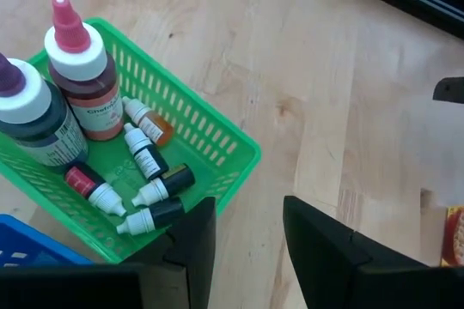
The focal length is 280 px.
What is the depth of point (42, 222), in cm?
19.4
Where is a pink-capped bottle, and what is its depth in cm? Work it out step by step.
Location: (82, 73)
Opposite edges: (55, 83), (109, 54)
Size in pixels = sqrt((109 - 55)**2 + (83 - 54)**2) = 61 px
True size ~ 3.2 cm
Distance = focal length * true size / size in pixels = 280 * 3.2 / 61 = 14.7 cm
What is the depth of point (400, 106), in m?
0.317
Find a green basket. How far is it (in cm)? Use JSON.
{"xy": [202, 129], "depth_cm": 20.5}
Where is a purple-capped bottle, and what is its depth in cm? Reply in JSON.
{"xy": [19, 102], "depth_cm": 12.1}
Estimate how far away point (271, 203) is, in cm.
24.1
